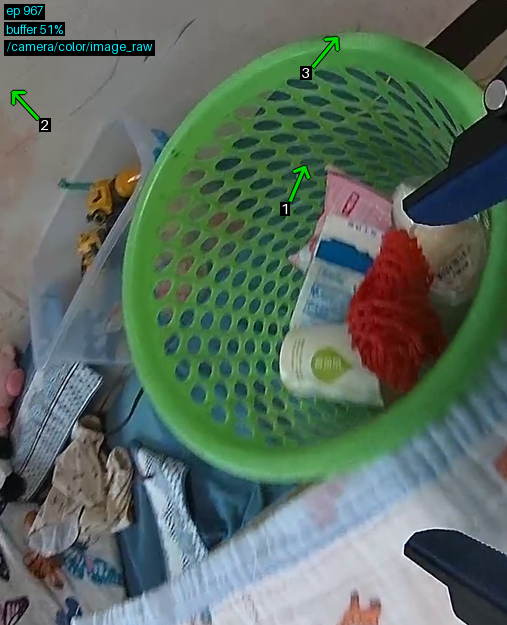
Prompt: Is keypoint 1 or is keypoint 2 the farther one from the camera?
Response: Keypoint 2.

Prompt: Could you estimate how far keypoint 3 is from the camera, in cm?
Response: Roughly 23.0 cm.

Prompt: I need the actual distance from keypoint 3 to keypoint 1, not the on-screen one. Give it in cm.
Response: Roughly 14.0 cm.

